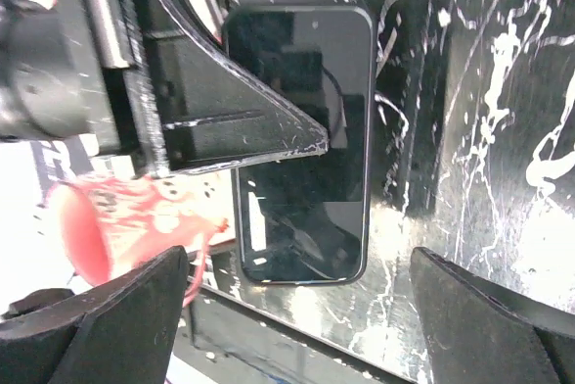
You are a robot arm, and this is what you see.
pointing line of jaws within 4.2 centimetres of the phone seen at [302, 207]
yes
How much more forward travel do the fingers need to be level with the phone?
4.9 centimetres more.
